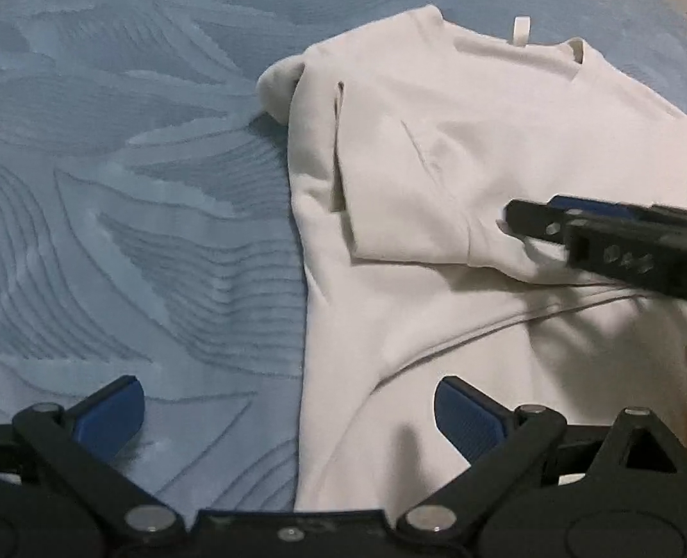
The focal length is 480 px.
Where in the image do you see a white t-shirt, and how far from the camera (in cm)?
(443, 155), 24.0 cm

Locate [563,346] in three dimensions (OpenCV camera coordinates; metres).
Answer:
(0.101, 0.031, 0.200)

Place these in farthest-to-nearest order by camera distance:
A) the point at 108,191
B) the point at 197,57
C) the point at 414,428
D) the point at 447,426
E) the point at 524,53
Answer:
the point at 524,53 > the point at 197,57 > the point at 108,191 > the point at 414,428 > the point at 447,426

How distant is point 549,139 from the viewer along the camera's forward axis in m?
0.278

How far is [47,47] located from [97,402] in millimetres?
270

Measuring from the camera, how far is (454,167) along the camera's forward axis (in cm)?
23.7

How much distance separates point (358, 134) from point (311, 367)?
0.376ft

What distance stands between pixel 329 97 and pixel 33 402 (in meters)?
0.182

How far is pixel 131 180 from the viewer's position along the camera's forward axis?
0.202 m

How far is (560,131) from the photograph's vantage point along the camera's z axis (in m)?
0.288

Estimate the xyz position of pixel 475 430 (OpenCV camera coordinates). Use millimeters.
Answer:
(35, 39, 117)

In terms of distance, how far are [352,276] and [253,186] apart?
0.221 ft

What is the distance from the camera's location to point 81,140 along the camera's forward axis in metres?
0.208

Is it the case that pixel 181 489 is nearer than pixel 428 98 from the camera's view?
Yes

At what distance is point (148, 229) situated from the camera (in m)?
0.191

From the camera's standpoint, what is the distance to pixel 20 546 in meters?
0.045

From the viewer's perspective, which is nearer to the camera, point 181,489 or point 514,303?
point 181,489

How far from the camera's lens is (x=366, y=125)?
229 millimetres
